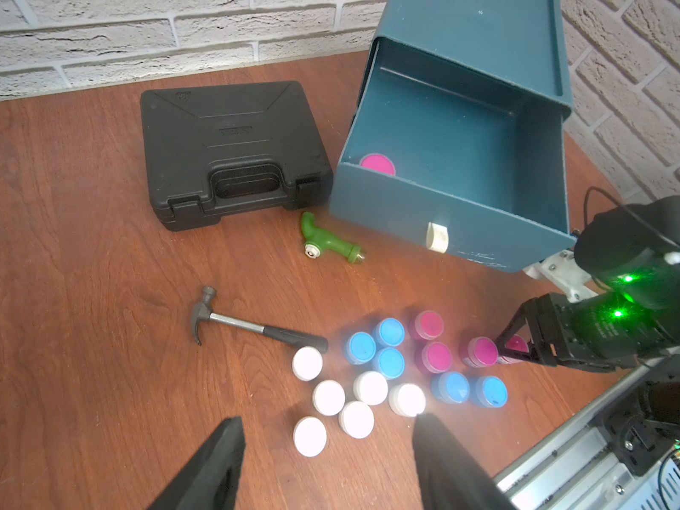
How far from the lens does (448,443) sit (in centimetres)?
7.6

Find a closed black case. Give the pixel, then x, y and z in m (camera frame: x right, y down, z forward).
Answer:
(229, 145), at (-0.149, -0.136, 0.384)

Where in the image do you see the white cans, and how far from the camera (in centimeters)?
(329, 397), 31.0 centimeters

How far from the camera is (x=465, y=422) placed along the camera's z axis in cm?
36.3

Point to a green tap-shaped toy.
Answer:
(327, 241)

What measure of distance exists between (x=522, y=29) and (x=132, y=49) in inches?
22.13

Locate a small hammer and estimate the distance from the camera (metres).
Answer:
(256, 329), 0.348 metres

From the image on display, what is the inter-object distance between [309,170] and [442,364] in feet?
0.945

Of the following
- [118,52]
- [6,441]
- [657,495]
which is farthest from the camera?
[118,52]

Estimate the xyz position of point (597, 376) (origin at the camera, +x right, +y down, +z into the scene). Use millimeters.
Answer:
(370, 164, 419)

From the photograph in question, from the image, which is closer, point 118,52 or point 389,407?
point 389,407

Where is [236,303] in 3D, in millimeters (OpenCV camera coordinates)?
(-136, 60, 366)

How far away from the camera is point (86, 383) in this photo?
30.3 cm

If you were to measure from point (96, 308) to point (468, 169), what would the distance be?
0.453m

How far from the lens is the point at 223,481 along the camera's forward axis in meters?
0.073

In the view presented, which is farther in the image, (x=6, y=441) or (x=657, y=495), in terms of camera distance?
(x=657, y=495)

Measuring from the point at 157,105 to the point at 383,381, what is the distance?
0.451m

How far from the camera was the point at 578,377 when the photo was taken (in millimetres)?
414

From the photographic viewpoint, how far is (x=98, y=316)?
0.332 meters

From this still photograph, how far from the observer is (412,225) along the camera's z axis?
0.787 feet

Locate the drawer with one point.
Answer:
(377, 164)

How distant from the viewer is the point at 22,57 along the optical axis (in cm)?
41.8
